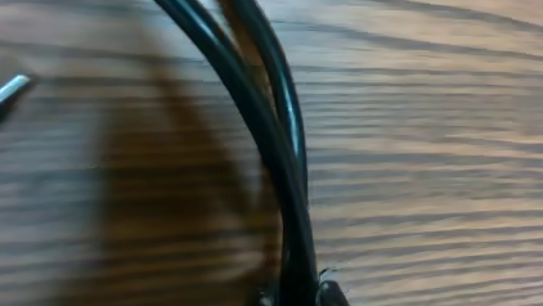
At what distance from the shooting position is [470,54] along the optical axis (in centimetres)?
10.8

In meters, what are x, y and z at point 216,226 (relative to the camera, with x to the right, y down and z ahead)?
(-0.012, 0.017, 0.099)

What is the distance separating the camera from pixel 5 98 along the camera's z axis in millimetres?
88

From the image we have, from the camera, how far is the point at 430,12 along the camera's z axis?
0.343ft

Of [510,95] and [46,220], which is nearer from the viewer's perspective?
[46,220]

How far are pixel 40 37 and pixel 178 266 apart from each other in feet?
0.184

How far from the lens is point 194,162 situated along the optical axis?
9.6 cm

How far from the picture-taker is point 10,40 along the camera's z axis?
8.7cm

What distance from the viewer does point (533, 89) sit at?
0.372 feet

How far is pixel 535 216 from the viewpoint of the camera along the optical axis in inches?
4.63

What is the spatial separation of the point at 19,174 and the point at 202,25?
0.048 m

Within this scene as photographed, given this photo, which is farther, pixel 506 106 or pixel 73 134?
pixel 506 106

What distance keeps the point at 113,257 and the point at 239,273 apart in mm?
28

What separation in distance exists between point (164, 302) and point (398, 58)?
0.081 m

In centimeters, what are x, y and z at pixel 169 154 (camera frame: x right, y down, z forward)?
(-2.2, 0.0, 9.5)

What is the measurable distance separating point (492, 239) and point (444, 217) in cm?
1.8

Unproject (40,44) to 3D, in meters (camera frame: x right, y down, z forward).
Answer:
(-0.046, -0.022, 0.088)

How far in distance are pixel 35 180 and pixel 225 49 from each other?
1.88 inches

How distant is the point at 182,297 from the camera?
98mm

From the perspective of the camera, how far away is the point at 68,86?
0.090 metres
